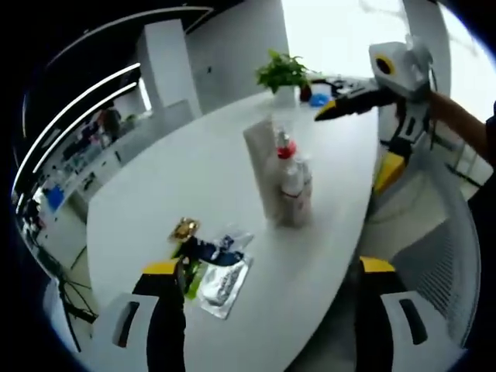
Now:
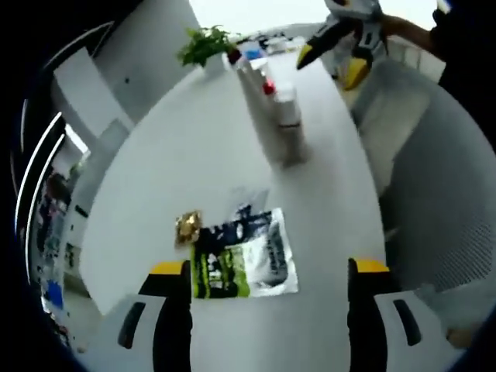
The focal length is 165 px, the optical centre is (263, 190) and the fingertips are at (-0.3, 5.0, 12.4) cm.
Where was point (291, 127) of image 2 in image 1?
[291, 197]
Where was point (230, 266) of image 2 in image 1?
[193, 273]
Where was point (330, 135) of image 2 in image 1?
[336, 207]
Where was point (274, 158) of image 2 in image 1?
[270, 215]
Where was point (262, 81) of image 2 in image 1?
[282, 144]
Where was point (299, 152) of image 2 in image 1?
[294, 219]
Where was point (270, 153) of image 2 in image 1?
[267, 209]
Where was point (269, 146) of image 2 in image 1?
[268, 203]
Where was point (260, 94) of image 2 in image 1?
[269, 159]
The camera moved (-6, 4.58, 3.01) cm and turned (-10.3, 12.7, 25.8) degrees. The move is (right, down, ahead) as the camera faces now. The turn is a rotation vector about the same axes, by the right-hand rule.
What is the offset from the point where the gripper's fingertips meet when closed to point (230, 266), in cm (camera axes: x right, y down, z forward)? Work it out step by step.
In image 1: (193, 273)
Lens distortion: large, but it has little effect on this depth
Corrected for the turn = (193, 273) rotated by (10.3, -12.7, -25.8) degrees = (194, 275)
Shift in x = 194 - 230 = -36 px
Pixels from centre = 194 - 263 = -69 px
Depth = (focal length × move right - pixels from centre × move ahead) / shift = (165 × (-6) - (-69) × 3.01) / (-36) = (-990 - (-207.69)) / (-36) = -782.31 / (-36) = 21.7 cm
Right of the camera ≈ -4.8 cm
Down from the camera ≈ 11.0 cm
Offset = (right, down, depth) - fingertips = (-4.8, 11.0, 21.7) - (-0.3, 5.0, 12.4) = (-4.5, 6.0, 9.3) cm
Would the fingertips close on that exact spot? no
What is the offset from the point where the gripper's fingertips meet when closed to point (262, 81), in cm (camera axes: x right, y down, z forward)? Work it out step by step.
In image 1: (282, 144)
Lens distortion: large, but it has little effect on this depth
Corrected for the turn = (282, 144) rotated by (10.3, -12.7, -25.8) degrees = (216, 114)
Shift in x = 216 - 262 = -46 px
Pixels from centre = 216 - 263 = -47 px
Depth = (focal length × move right - pixels from centre × move ahead) / shift = (165 × (-6) - (-47) × 3.01) / (-46) = (-990 - (-141.47)) / (-46) = -848.53 / (-46) = 18.4 cm
Right of the camera ≈ -0.2 cm
Down from the camera ≈ -14.4 cm
Offset = (right, down, depth) - fingertips = (-0.2, -14.4, 18.4) - (-0.3, 5.0, 12.4) = (0.1, -19.4, 6.0) cm
Would the fingertips close on that exact spot? no
